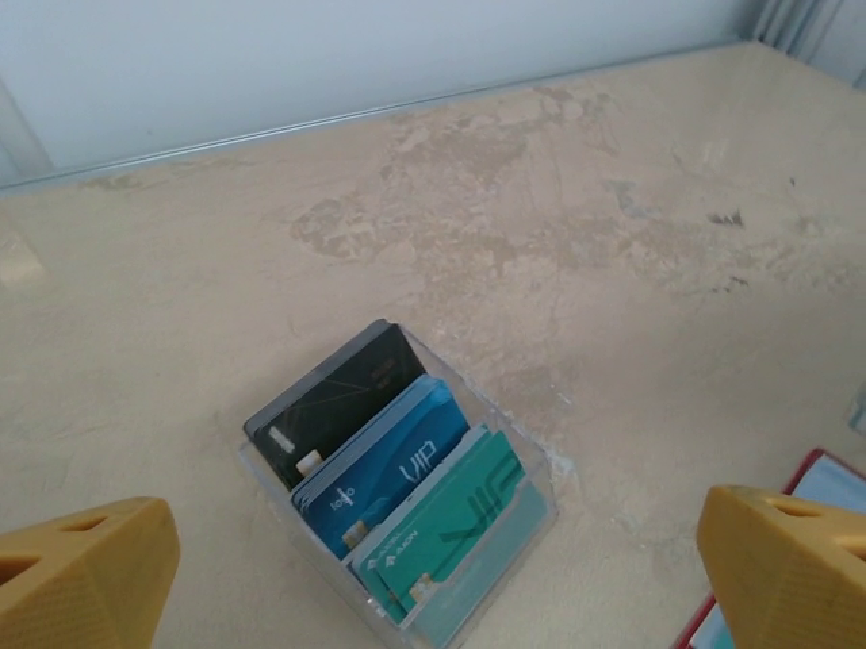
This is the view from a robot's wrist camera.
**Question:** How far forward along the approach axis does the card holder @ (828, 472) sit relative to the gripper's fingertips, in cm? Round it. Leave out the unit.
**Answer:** 16

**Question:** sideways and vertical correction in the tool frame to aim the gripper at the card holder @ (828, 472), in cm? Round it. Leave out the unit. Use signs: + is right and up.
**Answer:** (+22, -13)

